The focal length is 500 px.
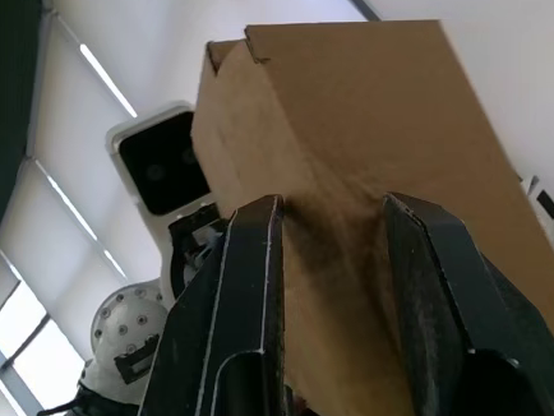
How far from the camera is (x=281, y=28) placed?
0.110 meters

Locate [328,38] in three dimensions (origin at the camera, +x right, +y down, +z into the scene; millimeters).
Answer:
(12, -39, 115)

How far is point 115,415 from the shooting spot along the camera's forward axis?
29.2 cm

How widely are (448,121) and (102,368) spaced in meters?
0.243

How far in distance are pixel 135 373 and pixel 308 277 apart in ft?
0.697

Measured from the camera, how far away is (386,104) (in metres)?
0.116

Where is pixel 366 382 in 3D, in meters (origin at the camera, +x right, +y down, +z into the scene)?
(0.017, 0.033, 0.096)

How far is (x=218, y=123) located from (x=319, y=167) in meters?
0.046

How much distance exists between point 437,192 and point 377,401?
0.153ft

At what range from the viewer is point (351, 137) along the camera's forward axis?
107 mm

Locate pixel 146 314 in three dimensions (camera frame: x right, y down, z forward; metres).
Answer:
(-0.071, 0.058, 0.282)

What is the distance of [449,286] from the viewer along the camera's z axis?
0.065 meters

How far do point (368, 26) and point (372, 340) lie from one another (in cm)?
7.7

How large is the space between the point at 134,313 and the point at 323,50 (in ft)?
0.701

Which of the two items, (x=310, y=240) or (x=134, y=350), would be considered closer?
(x=310, y=240)

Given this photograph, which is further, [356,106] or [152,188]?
[152,188]

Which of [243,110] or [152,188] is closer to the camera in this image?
[243,110]

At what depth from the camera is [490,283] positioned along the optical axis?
0.214 ft

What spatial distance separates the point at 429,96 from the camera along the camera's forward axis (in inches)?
4.92

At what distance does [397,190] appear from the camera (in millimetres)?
106

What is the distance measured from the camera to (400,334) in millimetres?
86
